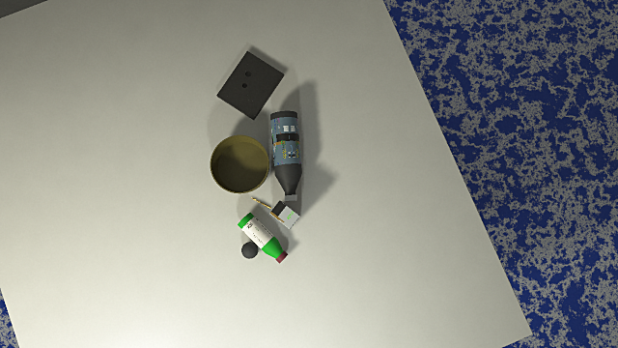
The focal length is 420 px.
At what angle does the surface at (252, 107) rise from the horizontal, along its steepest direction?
1 deg
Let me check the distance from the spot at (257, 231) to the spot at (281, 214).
8 centimetres
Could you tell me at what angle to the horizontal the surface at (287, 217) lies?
0 deg
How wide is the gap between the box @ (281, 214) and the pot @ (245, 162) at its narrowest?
6 centimetres
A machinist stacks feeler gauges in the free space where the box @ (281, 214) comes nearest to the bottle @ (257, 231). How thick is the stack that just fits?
3 centimetres
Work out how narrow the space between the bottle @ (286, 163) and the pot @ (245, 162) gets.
1 centimetre
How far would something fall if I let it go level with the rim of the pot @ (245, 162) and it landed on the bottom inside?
5 centimetres
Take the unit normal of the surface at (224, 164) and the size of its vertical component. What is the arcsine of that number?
89 deg
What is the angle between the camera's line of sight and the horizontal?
84 deg
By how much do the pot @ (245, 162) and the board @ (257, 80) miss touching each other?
5 centimetres
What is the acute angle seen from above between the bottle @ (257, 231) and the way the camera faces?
44 deg
